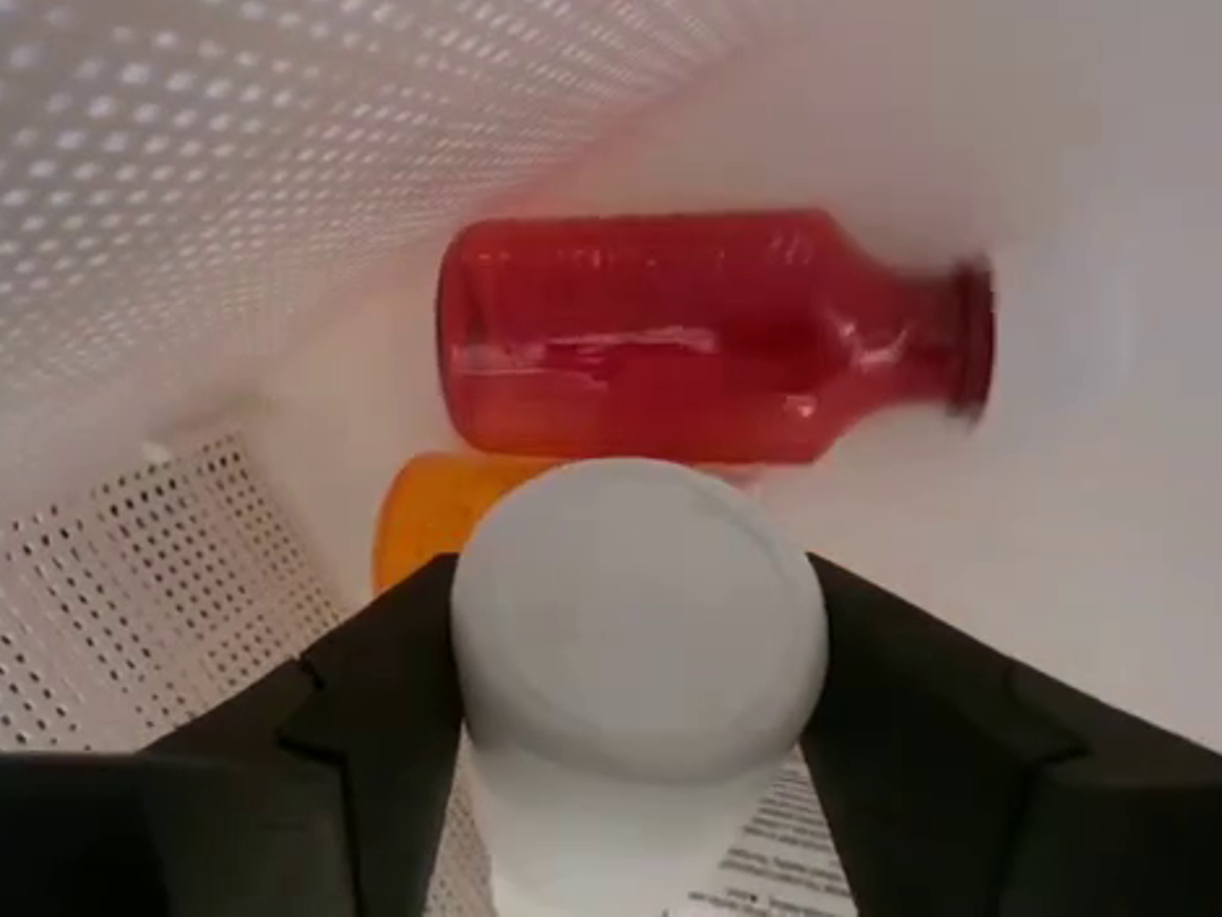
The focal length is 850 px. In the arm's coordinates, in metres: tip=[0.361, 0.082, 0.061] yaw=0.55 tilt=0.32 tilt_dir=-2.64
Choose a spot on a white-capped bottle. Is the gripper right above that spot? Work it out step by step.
White-capped bottle: pixel (639, 629)
Going straight down, the gripper lands at: (601, 603)
Offset right in the picture ~ 0.009 m
Offset up in the picture ~ 0.009 m (measured parallel to the ground, though from here the point appears below the landing spot)
Picture right, in the arm's axes = (cos(yaw), sin(yaw)) = (cos(0.55), sin(0.55)) = (0.853, 0.523)
Picture up, in the arm's axes = (-sin(yaw), cos(yaw)) = (-0.523, 0.853)
Move = offset right * picture right + offset up * picture up = 0.009 * (0.853, 0.523) + 0.009 * (-0.523, 0.853) = (0.003, 0.012) m
New position = tip + move = (0.361, 0.082) + (0.003, 0.012) = (0.364, 0.094) m
Length of the move = sqrt(0.003**2 + 0.012**2) = 0.012 m
Lined up (within 0.02 m)? 0.012 < 0.02, so yes
